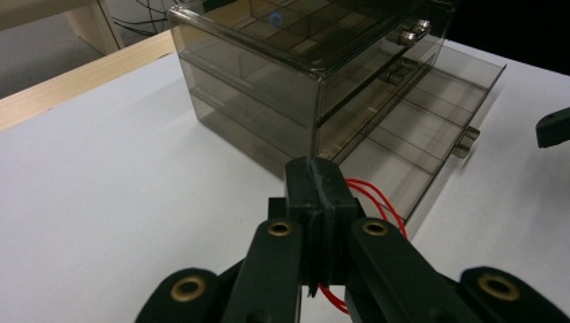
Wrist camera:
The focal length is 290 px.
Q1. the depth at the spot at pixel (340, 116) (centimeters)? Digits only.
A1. 19.3

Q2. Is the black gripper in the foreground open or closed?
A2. The gripper is closed.

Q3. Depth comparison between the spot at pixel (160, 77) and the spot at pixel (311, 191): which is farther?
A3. spot at pixel (160, 77)

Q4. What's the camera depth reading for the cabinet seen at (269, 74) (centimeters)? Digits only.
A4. 16.6

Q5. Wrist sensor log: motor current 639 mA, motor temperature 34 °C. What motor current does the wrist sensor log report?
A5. The reported motor current is 639 mA.

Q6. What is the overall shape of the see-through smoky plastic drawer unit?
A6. A rectangular box

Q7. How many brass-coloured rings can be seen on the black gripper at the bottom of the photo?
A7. There are four brass-coloured rings.

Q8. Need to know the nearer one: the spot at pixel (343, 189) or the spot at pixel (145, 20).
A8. spot at pixel (343, 189)

